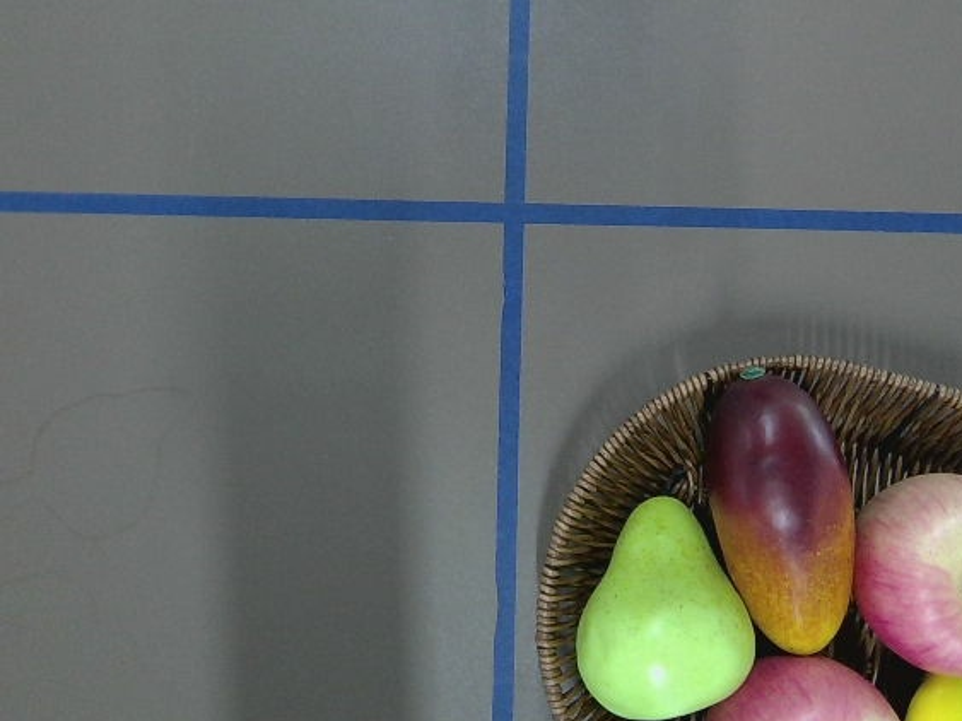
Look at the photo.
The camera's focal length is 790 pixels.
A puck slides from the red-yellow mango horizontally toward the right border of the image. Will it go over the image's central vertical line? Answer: No.
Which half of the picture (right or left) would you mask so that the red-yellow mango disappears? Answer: Right.
